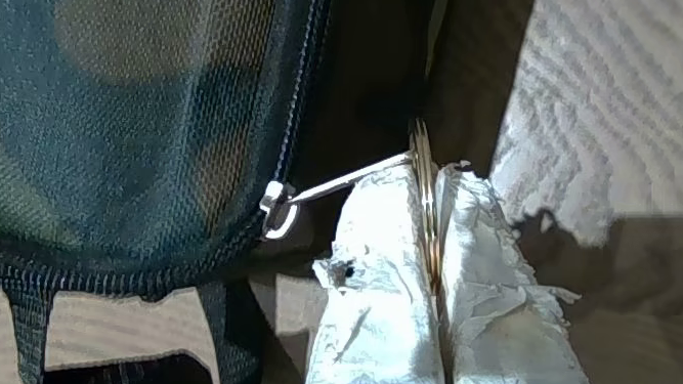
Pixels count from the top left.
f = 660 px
Tell me how far into the scene point (196, 301) sits, measured from the camera.
A. 17 cm B. 32 cm
Answer: B
Give me the depth of point (413, 382).
A. 8 cm B. 2 cm C. 4 cm D. 1 cm
Answer: A
How far off is point (109, 197) from whoever took this picture?
A. 8 cm B. 14 cm C. 4 cm D. 2 cm
Answer: B
Straight-line distance, point (474, 323) to point (109, 197)?
A. 9 cm B. 5 cm C. 3 cm
Answer: A
Range to point (474, 323)?
A. 12 cm B. 9 cm C. 6 cm
Answer: B
What's the depth of point (662, 46) in this frame?
A. 27 cm B. 16 cm
Answer: A
